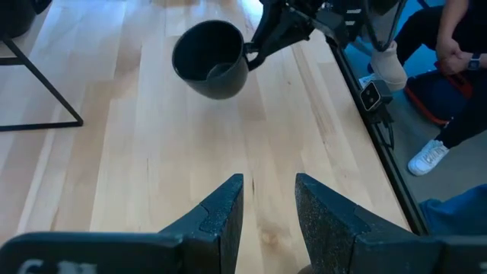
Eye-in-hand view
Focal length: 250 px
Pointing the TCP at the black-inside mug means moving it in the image up.
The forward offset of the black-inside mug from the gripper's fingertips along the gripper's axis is 32.9 cm.
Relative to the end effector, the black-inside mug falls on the left.
